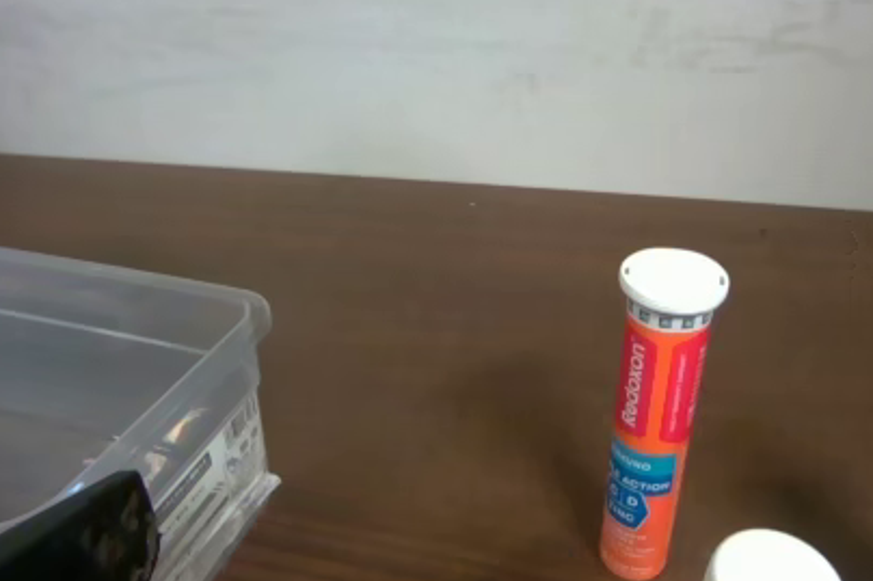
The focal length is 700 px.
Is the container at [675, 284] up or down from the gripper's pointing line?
Down.
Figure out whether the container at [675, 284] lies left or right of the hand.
Right.
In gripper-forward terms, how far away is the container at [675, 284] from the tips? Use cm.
12.4 cm.
